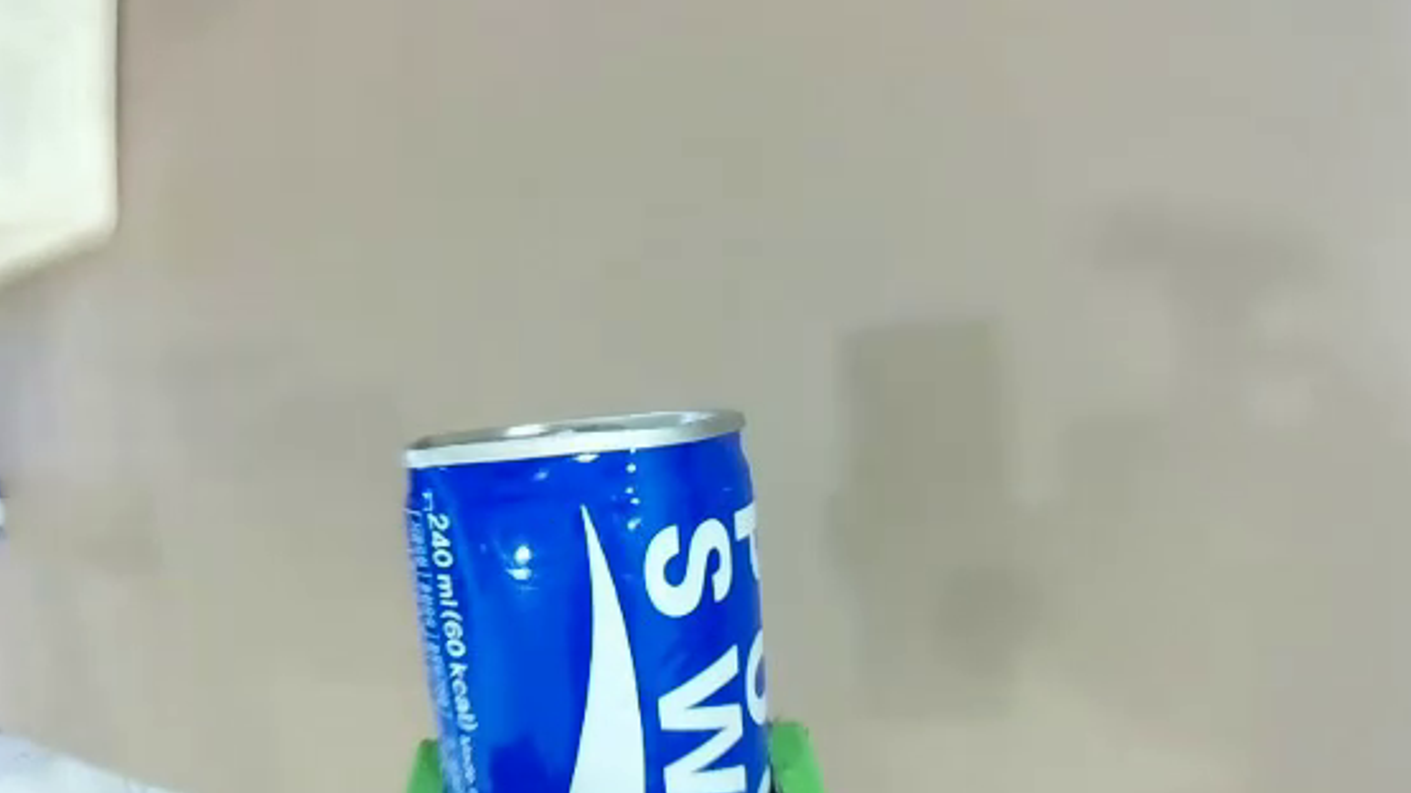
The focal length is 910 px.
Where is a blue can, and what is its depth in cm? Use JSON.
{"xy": [586, 560], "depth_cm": 11.1}
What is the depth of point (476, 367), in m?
0.36
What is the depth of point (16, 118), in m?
0.36
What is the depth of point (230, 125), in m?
0.39
